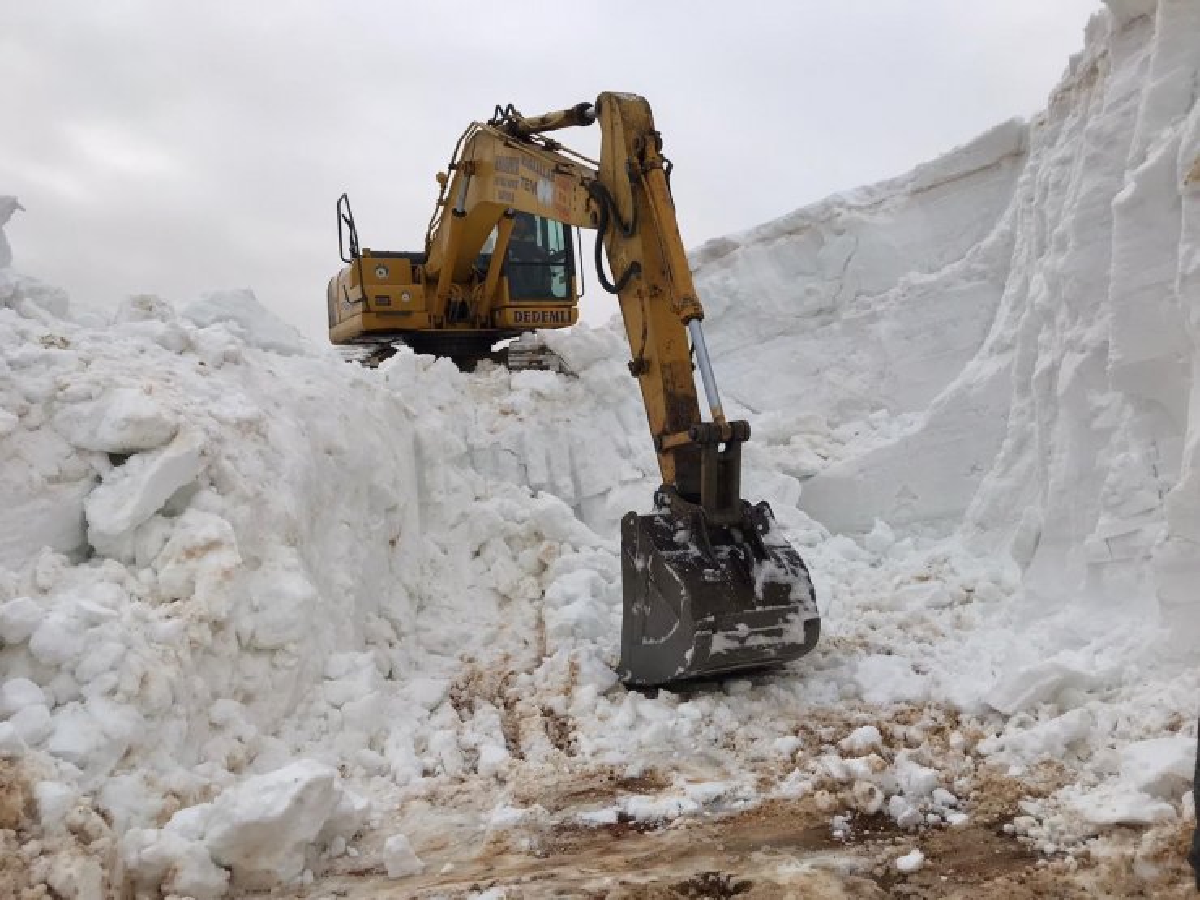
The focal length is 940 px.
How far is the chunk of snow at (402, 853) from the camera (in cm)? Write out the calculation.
Endpoints: (401, 833), (401, 877)
Physical span ≈ 14.9 cm
Apparent span = 877 − 833 = 44 px
Distance from the camera = focal length × physical span ÷ apparent span = 940 × 14.9 ÷ 44 = 318.3 cm
